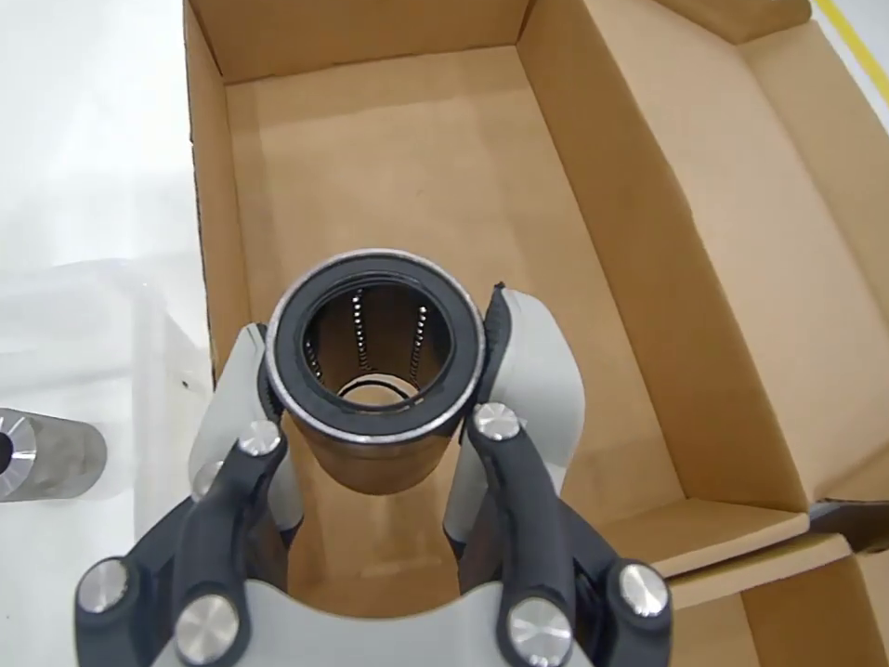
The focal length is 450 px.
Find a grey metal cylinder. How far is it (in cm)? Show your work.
Pixel: (10, 456)
Endpoints: (28, 412), (28, 500)
Size in pixels = 500 - 412 = 88 px
Real size ≈ 3.6 cm
Depth = focal length * real size / size in pixels = 450 * 3.6 / 88 = 18.4 cm
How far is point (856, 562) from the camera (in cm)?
15.0
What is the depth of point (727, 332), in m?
0.181
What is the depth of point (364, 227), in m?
0.258
